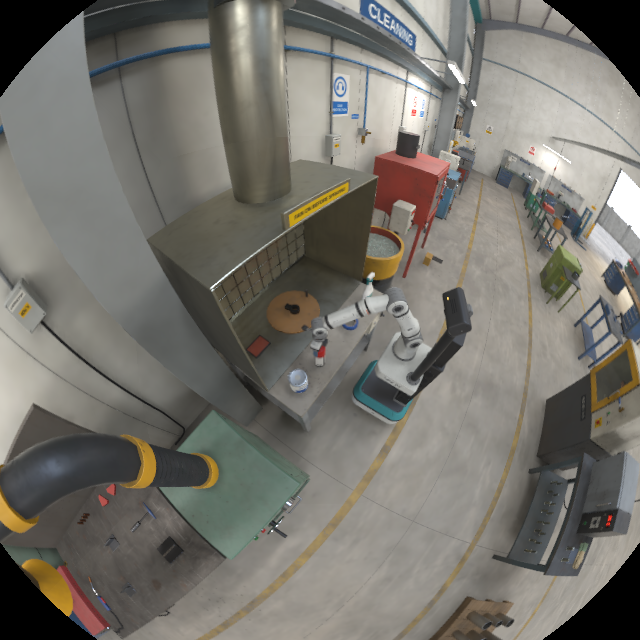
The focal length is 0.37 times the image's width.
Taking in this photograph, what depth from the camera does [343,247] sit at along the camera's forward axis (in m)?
1.68

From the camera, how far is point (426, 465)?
1.69m

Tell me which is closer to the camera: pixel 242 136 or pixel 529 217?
pixel 242 136

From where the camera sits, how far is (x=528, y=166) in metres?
5.63

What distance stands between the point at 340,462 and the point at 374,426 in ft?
1.47

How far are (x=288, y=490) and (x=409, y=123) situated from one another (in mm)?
4509

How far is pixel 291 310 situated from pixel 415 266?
2370 millimetres

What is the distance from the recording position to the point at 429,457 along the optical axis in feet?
5.68

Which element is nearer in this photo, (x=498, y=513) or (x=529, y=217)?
(x=498, y=513)

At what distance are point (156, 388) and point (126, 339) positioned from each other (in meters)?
0.52

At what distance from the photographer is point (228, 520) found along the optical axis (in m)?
0.71

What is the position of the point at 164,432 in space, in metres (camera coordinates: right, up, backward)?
(-1.382, -1.000, -1.600)

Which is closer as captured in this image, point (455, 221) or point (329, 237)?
point (329, 237)

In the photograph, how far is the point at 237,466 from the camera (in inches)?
34.26

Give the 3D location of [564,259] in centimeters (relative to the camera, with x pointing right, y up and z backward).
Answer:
(431.0, 106.6, -241.6)

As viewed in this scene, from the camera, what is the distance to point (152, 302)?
0.68 metres

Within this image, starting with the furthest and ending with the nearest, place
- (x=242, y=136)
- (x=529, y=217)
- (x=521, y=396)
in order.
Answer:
(x=529, y=217) → (x=521, y=396) → (x=242, y=136)

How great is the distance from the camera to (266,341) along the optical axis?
4.913 ft

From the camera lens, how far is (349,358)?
211.3cm

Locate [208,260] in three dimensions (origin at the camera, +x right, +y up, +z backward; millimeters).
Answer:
(-359, 192, -682)

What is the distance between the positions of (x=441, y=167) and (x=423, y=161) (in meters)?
0.22

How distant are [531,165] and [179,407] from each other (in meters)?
13.20

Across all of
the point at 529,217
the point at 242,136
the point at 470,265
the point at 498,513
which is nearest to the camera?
the point at 242,136
